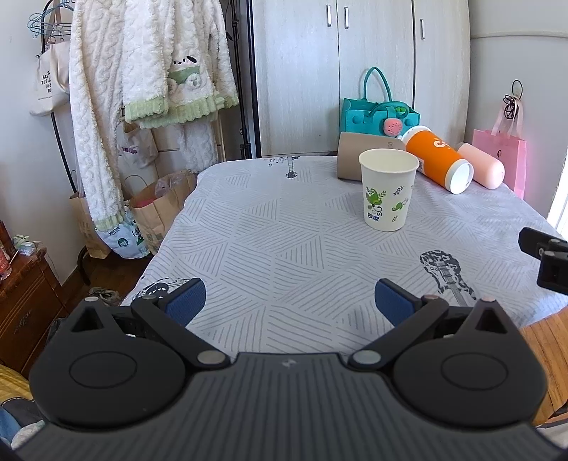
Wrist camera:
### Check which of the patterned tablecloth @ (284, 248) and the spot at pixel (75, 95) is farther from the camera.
the spot at pixel (75, 95)

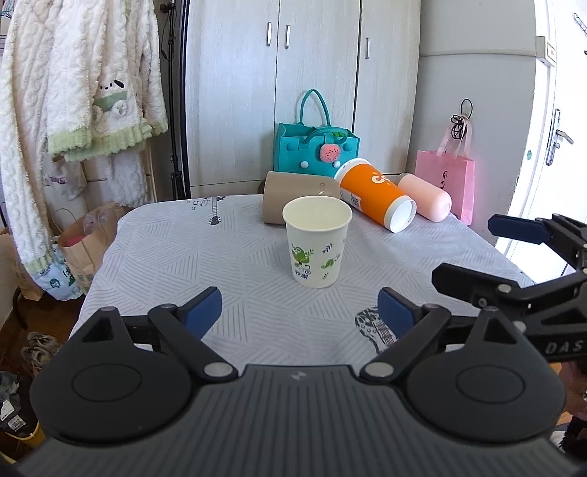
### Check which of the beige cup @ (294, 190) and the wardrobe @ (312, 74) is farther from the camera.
the wardrobe

